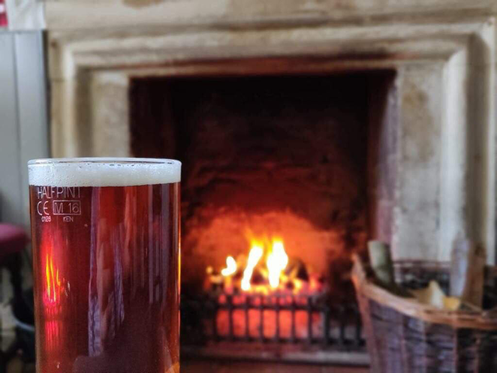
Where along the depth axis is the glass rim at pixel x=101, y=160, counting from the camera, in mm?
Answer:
311 millimeters
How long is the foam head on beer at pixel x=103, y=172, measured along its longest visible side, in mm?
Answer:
68 millimeters
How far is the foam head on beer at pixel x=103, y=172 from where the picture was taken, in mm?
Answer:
306 millimeters
